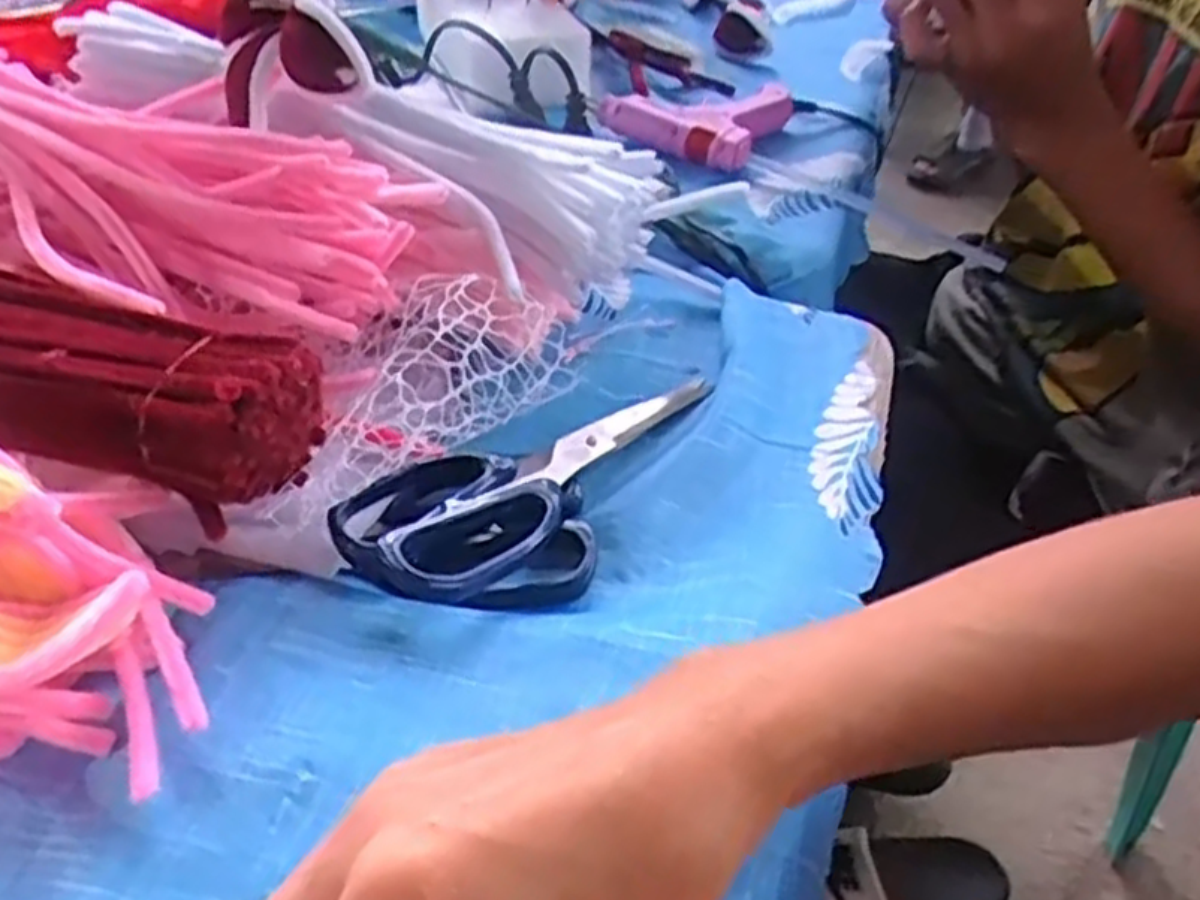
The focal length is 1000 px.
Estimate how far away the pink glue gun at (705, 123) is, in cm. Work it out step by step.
Opposite edges: (598, 119), (794, 105)
Real size ≈ 12.7 cm
Apparent size = √((794 - 598)² + (119 - 105)²) = 196 px
Distance from the camera = focal length · real size / apparent size = 1000 · 12.7 / 196 = 64.8 cm
